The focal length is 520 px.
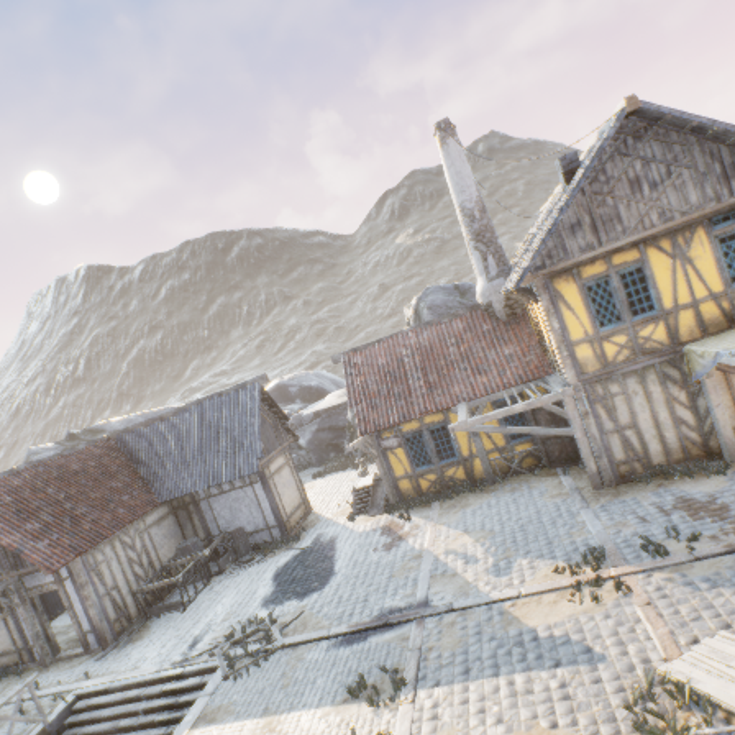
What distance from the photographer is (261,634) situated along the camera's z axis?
12573 mm

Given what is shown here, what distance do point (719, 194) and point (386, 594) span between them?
1218cm

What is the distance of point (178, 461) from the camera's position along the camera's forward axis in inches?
775

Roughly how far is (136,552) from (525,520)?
12.6 m

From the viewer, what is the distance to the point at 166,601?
659 inches

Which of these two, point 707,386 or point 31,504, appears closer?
point 707,386

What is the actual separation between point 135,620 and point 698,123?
20.2 meters

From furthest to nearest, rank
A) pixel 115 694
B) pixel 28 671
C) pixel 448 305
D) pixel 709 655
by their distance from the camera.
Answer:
pixel 448 305
pixel 28 671
pixel 115 694
pixel 709 655

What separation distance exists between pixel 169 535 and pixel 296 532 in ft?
15.6

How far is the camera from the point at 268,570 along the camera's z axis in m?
16.8

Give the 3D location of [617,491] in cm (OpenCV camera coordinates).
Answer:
(641, 327, 1397)

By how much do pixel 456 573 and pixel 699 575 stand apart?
488cm

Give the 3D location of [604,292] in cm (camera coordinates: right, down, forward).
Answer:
(592, -183, 1387)

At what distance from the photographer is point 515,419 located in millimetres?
17595

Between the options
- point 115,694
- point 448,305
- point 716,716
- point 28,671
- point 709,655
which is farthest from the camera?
point 448,305

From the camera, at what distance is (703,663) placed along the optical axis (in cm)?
741

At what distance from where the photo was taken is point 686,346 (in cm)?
1318

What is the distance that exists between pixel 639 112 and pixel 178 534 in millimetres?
19412

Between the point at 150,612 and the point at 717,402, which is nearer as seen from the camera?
the point at 717,402

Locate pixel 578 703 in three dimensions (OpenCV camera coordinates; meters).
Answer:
(2.97, 4.81, 7.48)

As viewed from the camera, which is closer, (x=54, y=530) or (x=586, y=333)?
(x=586, y=333)

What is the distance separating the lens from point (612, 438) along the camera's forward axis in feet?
46.7

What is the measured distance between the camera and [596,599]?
961cm
